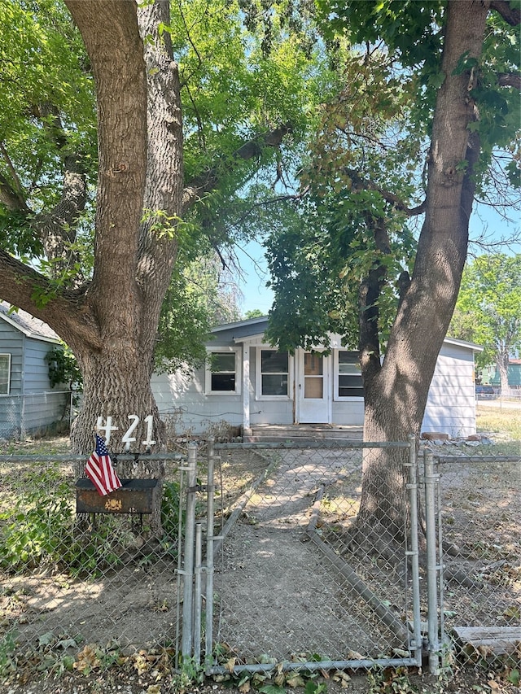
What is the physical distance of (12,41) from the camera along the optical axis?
574cm

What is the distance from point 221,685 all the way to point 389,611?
137cm

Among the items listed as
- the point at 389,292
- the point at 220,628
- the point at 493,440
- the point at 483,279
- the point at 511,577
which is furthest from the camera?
the point at 483,279

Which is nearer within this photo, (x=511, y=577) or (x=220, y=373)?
(x=511, y=577)

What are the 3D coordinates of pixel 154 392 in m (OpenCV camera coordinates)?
(-3.21, 1.38, 12.48)

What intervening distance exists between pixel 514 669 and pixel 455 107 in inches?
183

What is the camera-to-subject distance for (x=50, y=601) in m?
3.35

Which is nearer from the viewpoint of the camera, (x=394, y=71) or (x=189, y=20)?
(x=394, y=71)

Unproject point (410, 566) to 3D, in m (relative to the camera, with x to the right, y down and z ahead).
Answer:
(1.57, 2.30, 4.32)

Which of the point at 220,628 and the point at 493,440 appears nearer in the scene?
the point at 220,628

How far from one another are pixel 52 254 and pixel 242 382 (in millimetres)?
7542

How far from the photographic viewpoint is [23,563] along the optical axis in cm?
379

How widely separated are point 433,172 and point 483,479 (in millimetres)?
6286

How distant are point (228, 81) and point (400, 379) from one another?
277 inches

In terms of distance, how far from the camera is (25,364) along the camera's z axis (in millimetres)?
12000

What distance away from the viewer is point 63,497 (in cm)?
406

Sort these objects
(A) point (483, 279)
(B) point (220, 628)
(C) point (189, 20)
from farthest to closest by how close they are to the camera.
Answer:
(A) point (483, 279) > (C) point (189, 20) > (B) point (220, 628)

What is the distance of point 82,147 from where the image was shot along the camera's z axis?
6020 mm

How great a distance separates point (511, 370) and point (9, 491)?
67.0 m

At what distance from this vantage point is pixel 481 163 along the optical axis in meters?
4.57

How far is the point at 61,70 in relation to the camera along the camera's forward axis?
5.93m

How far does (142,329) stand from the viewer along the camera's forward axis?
4141mm

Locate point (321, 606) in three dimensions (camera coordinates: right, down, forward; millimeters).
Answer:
(497, 2128, 3383)
